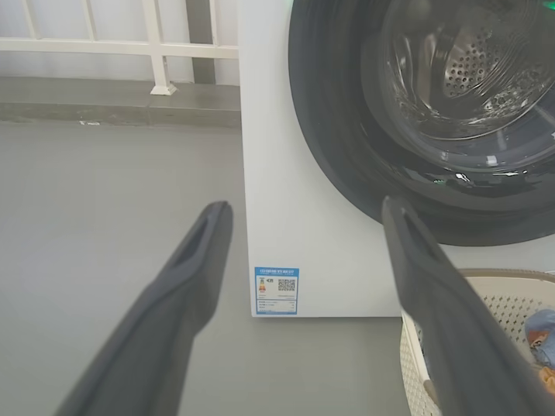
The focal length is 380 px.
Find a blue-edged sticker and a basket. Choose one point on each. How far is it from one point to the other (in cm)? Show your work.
Blue-edged sticker: at (275, 280), depth ≈ 58.8 cm
Basket: at (520, 291), depth ≈ 60.7 cm
Offset across the image ≈ 39.2 cm
Depth offset = 60.7 - 58.8 = 1.9 cm
Total distance = √(offset across the image² + depth offset²) = √(39.2² + 1.9²) = 39.2 cm
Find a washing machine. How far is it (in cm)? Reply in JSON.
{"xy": [495, 15], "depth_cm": 43.7}
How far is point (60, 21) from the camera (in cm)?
124.3
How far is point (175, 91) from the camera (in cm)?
138.9
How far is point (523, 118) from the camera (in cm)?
51.0
